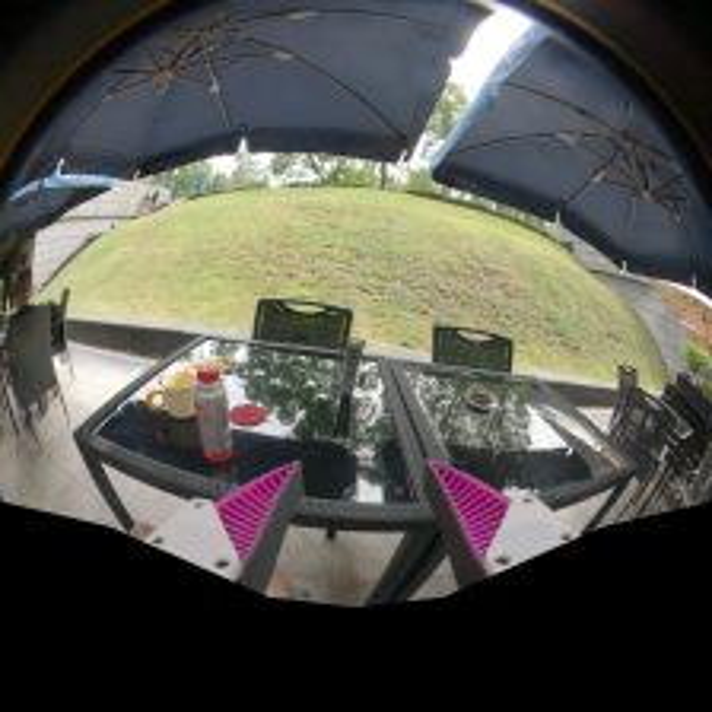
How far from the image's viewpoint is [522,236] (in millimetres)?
5208

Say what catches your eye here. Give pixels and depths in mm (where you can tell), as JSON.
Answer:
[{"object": "upright bottle", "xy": [214, 417], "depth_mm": 408}, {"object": "grassy slope", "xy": [367, 255], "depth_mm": 4171}, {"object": "glass-topped patio table", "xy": [319, 462]}]

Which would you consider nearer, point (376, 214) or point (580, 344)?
point (580, 344)

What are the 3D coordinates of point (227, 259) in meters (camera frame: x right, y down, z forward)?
(-2.035, -1.517, 3.862)

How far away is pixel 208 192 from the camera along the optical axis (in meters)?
4.638

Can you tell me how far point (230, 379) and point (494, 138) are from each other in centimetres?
197.3

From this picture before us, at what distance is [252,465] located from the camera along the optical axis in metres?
0.458

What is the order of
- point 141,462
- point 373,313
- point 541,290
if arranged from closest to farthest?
1. point 141,462
2. point 373,313
3. point 541,290

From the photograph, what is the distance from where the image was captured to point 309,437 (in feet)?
1.889

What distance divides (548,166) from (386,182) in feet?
14.165

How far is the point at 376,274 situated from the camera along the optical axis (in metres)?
3.927

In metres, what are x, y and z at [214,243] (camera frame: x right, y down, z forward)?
(-2.454, -1.939, 4.075)

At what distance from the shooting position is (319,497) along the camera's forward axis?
417 millimetres

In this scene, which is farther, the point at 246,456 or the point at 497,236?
the point at 497,236

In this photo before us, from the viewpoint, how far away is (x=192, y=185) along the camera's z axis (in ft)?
14.743

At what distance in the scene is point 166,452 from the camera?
0.420 meters

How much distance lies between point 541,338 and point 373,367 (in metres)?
3.821

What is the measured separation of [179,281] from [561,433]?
4.572 m
